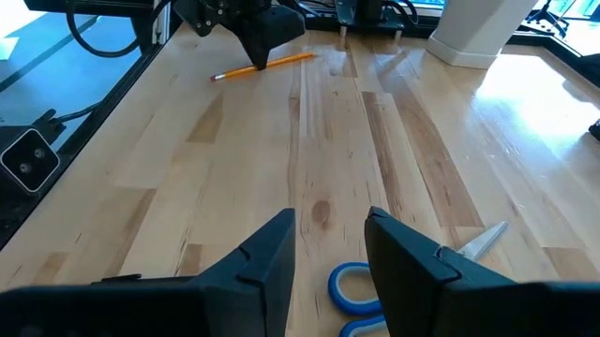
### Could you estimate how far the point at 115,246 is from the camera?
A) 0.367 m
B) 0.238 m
B) 0.238 m

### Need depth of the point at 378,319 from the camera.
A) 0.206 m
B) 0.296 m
A) 0.206 m

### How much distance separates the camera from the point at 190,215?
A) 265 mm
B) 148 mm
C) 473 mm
A) 265 mm

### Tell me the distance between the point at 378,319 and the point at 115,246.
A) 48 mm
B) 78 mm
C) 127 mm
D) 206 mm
D) 206 mm

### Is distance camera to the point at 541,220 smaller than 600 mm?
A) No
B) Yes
B) Yes

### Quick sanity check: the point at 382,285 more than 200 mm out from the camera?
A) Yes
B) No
B) No

